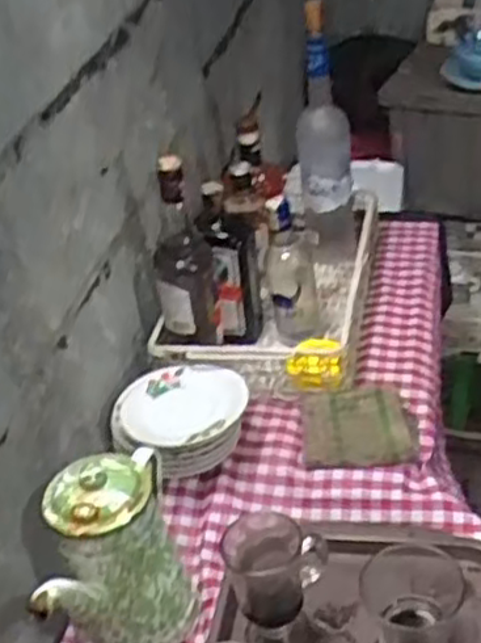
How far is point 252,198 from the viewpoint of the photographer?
1219 mm

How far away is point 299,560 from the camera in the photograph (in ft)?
2.517

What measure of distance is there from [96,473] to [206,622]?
224 mm

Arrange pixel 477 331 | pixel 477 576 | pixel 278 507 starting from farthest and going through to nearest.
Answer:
pixel 477 331 → pixel 278 507 → pixel 477 576

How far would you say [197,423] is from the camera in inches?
38.01

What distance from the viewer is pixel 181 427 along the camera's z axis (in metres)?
0.961

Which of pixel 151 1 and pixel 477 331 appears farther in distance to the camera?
pixel 477 331

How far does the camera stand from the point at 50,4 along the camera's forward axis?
86.9 cm

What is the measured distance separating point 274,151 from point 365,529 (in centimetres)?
132.0

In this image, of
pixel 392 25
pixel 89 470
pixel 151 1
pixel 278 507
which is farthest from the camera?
pixel 392 25

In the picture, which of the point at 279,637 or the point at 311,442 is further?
the point at 311,442

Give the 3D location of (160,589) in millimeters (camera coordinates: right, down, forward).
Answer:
(-76, 255, 791)

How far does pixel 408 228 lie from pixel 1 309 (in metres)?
0.743

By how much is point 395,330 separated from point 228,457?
0.337m

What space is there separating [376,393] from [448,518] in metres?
0.195

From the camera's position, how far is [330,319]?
117.8 cm

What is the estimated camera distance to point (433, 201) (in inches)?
82.66

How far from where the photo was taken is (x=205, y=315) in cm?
105.3

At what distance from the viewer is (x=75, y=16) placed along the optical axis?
0.915 meters

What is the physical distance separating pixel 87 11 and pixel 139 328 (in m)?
0.389

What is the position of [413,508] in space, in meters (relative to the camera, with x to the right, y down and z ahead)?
(0.193, 0.209, 0.922)

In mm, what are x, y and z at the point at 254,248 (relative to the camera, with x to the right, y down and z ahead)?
(21, -100, 1187)
